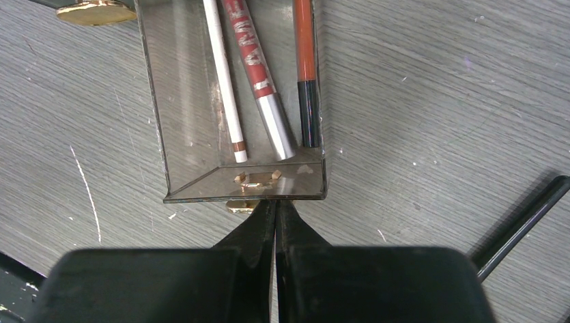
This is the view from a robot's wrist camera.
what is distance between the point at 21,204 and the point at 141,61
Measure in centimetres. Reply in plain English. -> Looks like 17.0cm.
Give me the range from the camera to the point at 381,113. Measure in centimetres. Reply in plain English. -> Estimated at 18.0cm.
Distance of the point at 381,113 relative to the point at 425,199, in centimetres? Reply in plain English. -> 6.1cm
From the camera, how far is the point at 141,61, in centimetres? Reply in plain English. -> The camera is 20.2cm from the point at 141,61.
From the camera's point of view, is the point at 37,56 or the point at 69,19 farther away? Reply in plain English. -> The point at 37,56, by depth.
